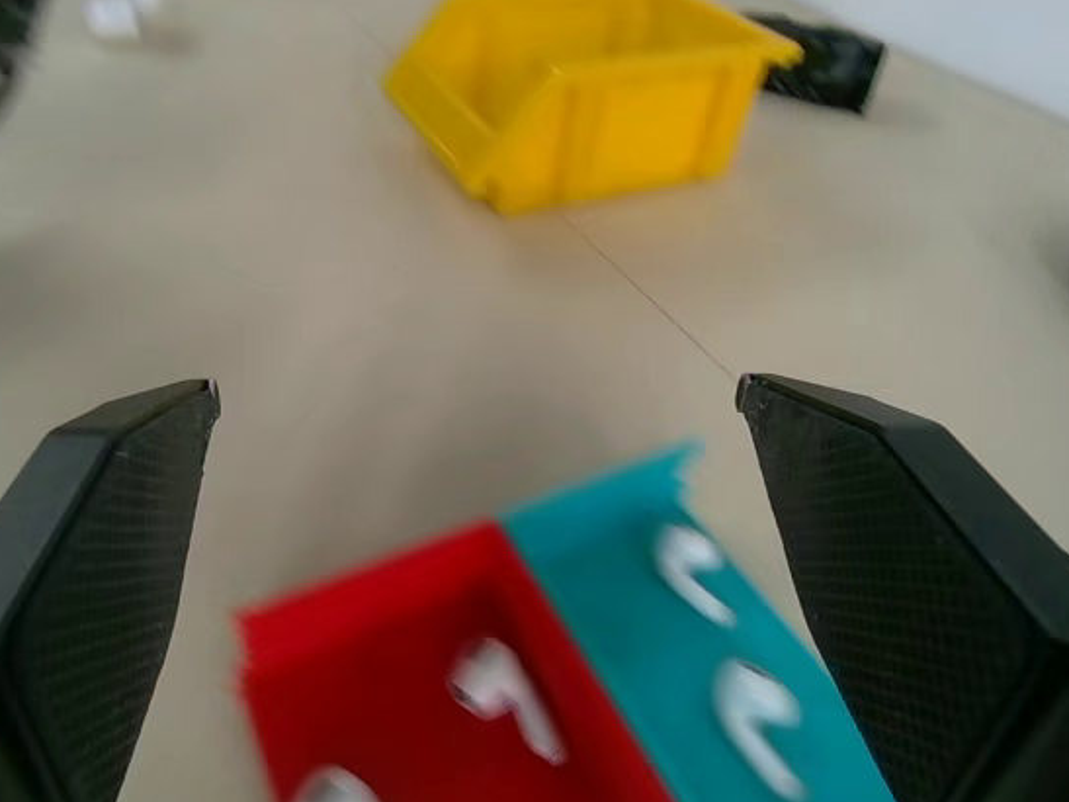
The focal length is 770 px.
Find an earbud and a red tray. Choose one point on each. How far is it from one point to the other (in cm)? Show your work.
Earbud: pixel (491, 687), depth: about 20.8 cm
Red tray: pixel (352, 658), depth: about 22.3 cm
Difference in the image plane: about 3.9 cm
Depth difference = 22.3 - 20.8 = 1.5 cm
Total distance = sqrt(difference in the image plane^2 + depth difference^2) = sqrt(3.9^2 + 1.5^2) = 4.2 cm
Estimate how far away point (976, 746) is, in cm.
6.1
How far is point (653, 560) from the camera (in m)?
0.25
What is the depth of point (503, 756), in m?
0.20
